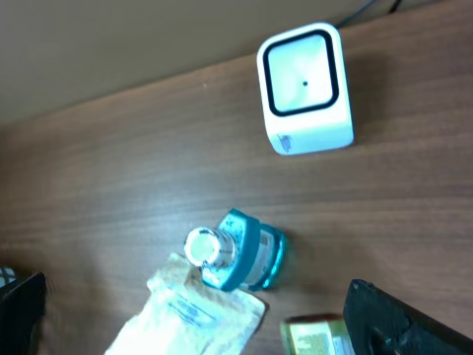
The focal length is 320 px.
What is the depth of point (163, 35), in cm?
46.5
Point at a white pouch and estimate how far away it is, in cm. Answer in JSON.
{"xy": [197, 319], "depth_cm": 37.8}
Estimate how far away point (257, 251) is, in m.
0.29
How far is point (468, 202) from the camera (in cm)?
30.7
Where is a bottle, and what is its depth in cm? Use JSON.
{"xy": [235, 250], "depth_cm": 25.7}
